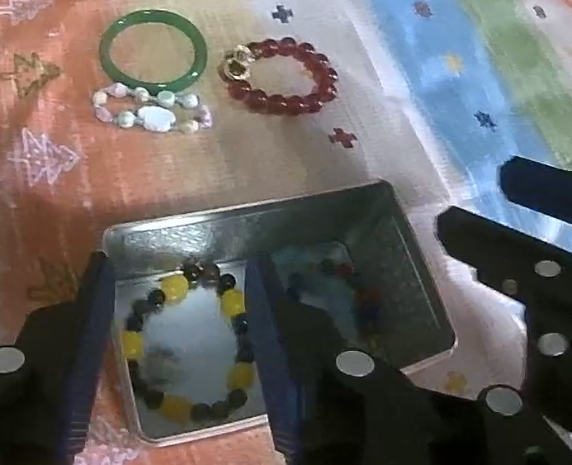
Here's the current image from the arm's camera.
(1) Which has the lower depth value, the spot at 488,58 or the spot at 231,132? Reply in plain English.
Solution: Of the spot at 488,58 and the spot at 231,132, the camera is closer to the spot at 231,132.
(2) Estimate the true distance between the spot at 231,132 and the spot at 451,130. Roughly is fine. Reply in plain English.
Solution: The straight-line distance between the spot at 231,132 and the spot at 451,130 is 17 cm.
(3) camera to the spot at 354,399 distance pls
Roughly is fine. Reply in plain English.
Solution: The distance from the camera to the spot at 354,399 is 8 cm.
(4) how much farther is the spot at 250,238 compared to the spot at 429,442
Roughly is fine. Reply in plain English.
Solution: Measured from the camera, the spot at 250,238 sits behind the spot at 429,442 by 18 cm.
(5) How far back from the lens is the spot at 451,130? Roughly is fine. Reply in plain English.
Solution: The depth at the spot at 451,130 is 36 cm.
